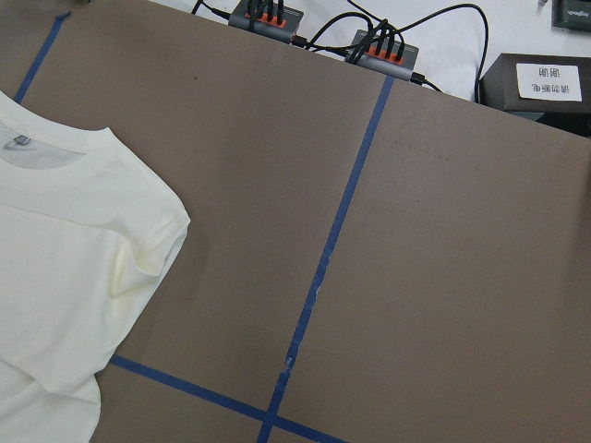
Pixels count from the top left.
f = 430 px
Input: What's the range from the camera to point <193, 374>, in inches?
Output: 17.1
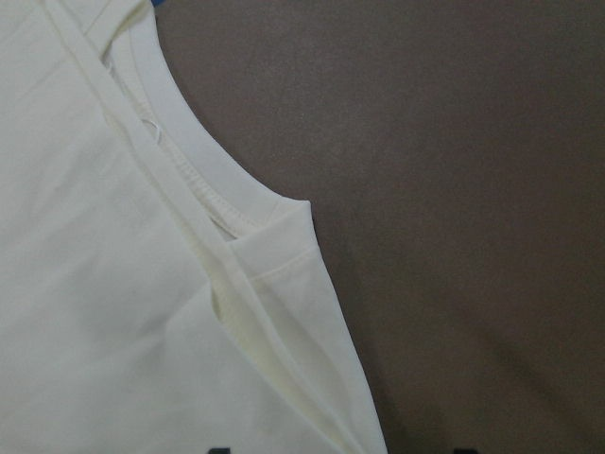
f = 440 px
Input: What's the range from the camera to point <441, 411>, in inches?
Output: 6.5
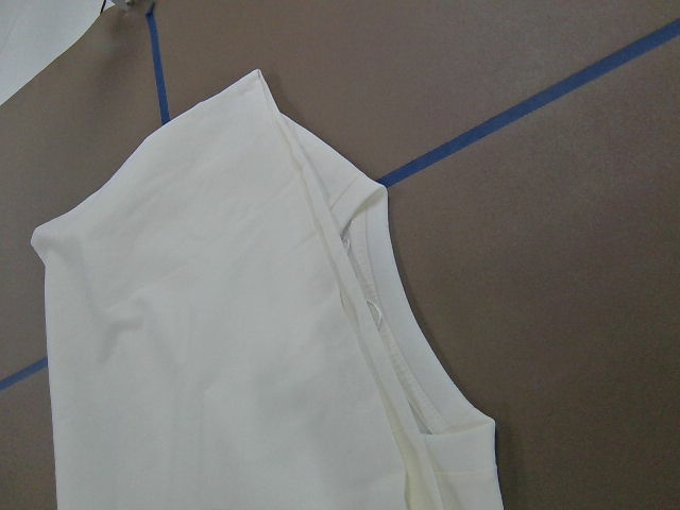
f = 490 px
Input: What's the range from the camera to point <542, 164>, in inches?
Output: 11.8
